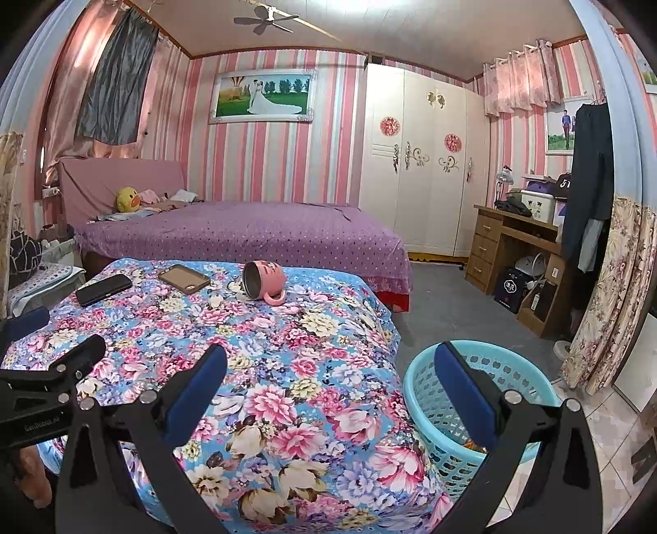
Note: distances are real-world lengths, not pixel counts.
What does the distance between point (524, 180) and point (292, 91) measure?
2.780m

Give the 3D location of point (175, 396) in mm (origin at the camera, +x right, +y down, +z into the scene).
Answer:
(-53, 43, 67)

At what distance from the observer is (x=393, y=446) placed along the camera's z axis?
0.206m

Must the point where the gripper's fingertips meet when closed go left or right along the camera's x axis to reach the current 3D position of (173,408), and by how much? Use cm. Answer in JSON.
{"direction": "left", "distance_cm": 5.2}

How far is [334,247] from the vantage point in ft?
3.861

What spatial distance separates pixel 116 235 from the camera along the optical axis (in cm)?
108.3

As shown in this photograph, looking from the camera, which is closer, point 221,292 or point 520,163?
point 221,292

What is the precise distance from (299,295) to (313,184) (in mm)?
2700

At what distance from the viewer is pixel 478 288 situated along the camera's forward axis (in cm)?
200.7

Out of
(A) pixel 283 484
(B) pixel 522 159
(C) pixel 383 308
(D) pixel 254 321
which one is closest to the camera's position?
(A) pixel 283 484

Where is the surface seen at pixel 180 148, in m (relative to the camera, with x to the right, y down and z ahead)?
(-1.968, -1.601, 2.641)

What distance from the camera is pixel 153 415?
0.056m

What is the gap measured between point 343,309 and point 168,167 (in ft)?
10.034

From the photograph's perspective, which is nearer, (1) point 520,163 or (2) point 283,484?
(2) point 283,484

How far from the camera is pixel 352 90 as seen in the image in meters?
2.591

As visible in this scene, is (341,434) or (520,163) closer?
(341,434)

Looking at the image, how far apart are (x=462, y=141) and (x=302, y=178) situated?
77.60 inches

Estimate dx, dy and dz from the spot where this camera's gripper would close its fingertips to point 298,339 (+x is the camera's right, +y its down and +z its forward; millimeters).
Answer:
(-48, 71, 249)

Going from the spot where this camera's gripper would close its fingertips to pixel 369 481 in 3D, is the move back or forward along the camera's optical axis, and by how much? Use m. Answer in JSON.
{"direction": "forward", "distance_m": 0.041}

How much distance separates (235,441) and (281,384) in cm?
9.8

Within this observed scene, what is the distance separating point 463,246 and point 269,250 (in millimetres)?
2419

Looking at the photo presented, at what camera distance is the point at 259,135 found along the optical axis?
271.9 centimetres

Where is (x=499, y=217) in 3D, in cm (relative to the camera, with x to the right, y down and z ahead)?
(142.4, -44.1, 174.2)

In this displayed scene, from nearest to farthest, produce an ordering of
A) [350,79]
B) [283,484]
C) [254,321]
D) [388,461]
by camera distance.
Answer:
[283,484] < [388,461] < [254,321] < [350,79]

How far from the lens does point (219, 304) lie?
45.6 centimetres

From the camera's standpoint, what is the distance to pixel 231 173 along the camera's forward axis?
2.850 meters

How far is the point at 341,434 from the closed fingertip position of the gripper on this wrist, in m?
0.165
